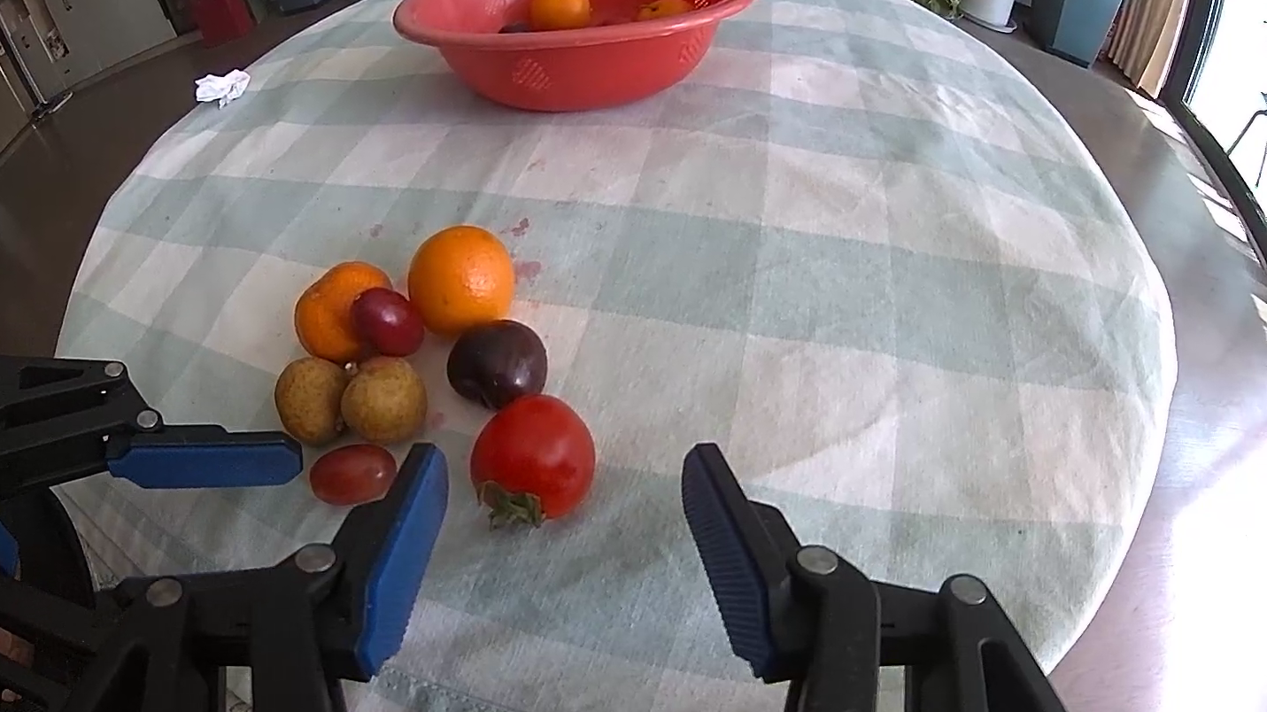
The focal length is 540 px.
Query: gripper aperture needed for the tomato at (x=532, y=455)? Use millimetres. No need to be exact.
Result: 32 mm
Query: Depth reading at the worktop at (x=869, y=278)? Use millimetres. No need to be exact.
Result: 176 mm
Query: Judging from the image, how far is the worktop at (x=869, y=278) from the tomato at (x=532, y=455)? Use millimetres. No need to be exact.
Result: 138 mm
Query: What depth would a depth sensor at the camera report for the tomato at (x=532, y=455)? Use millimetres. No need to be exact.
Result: 128 mm
